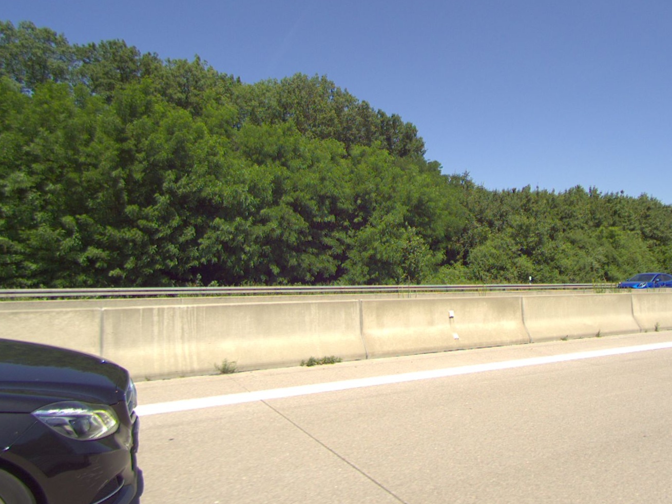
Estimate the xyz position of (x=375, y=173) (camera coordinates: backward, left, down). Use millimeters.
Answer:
(-38031, -2986, -5651)

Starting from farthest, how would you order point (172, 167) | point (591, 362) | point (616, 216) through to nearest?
1. point (616, 216)
2. point (172, 167)
3. point (591, 362)

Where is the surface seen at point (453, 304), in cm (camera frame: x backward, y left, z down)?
(-852, -199, 85)

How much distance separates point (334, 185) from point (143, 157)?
590 inches

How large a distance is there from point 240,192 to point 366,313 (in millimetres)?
22754

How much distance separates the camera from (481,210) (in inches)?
2000

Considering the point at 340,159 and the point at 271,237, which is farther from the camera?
the point at 340,159

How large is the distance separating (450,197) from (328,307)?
140 ft

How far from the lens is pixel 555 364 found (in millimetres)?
6915

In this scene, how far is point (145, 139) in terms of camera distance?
2522 cm

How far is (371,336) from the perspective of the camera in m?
7.57

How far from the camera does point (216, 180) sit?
94.9ft

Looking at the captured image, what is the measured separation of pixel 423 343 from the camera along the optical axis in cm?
794

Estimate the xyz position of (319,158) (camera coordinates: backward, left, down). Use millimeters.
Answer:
(-36493, 1154, -6464)

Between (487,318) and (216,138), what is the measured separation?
2566cm

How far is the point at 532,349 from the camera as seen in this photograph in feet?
26.4

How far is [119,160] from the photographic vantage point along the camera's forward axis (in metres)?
26.0

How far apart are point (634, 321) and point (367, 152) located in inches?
1234

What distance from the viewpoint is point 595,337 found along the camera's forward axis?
9249 millimetres

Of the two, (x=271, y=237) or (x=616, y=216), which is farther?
(x=616, y=216)

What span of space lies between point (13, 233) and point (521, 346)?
2474cm

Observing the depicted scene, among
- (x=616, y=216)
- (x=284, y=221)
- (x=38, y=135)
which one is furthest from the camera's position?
(x=616, y=216)

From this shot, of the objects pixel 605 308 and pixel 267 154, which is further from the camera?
pixel 267 154
